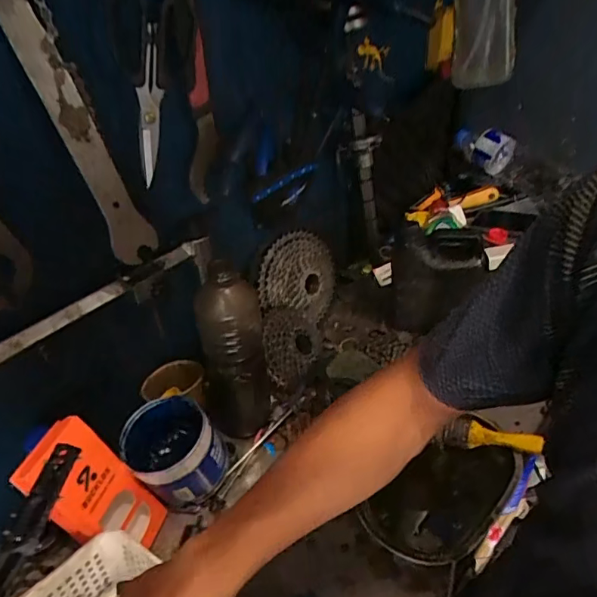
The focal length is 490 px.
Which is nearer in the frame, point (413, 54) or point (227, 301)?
point (227, 301)

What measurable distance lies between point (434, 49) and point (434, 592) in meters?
0.850

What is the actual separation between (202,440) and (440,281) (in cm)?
41.6

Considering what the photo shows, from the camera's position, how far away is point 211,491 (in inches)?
23.47

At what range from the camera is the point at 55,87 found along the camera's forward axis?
16.78 inches

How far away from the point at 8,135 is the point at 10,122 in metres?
0.012

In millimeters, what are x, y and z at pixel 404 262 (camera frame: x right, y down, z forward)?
(154, -52, 703)

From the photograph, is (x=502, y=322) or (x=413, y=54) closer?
(x=502, y=322)

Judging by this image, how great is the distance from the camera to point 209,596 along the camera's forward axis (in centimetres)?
35.6

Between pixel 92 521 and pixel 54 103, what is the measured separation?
1.342 feet

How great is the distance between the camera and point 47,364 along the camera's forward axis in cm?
51.3

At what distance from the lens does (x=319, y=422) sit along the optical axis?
41.6cm

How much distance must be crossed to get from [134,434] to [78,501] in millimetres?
109

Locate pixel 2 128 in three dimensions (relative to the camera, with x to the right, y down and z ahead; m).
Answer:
(-0.259, -0.149, 0.426)

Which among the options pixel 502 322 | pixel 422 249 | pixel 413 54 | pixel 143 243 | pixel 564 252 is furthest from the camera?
pixel 413 54

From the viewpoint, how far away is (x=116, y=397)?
0.582 metres

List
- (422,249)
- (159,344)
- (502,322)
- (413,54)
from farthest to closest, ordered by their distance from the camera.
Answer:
(413,54) > (422,249) > (159,344) > (502,322)

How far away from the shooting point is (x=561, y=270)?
276mm

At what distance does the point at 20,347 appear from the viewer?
0.477 meters

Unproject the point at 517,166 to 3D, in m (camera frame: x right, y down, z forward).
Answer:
(0.427, -0.258, 0.950)

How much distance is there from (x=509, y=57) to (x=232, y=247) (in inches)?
16.56

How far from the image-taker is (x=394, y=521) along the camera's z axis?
556 millimetres

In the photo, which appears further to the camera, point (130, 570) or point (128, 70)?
point (130, 570)
